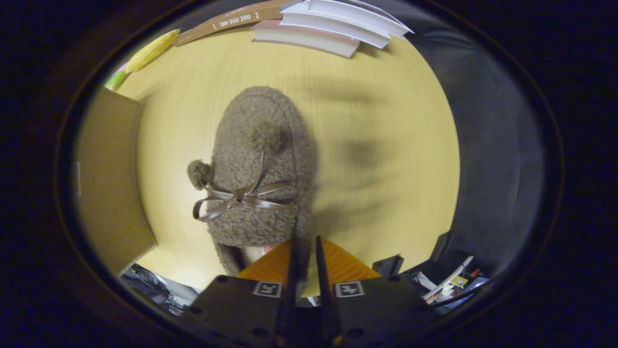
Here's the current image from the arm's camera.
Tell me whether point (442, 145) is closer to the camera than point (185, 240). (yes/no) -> No
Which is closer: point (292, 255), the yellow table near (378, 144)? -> Point (292, 255)
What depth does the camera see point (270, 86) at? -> 16.7 cm
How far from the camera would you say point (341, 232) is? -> 18.4 cm
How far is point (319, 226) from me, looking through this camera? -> 17.9 cm
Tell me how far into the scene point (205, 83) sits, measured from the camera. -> 15.1 cm
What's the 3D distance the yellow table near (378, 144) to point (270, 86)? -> 16.1 cm
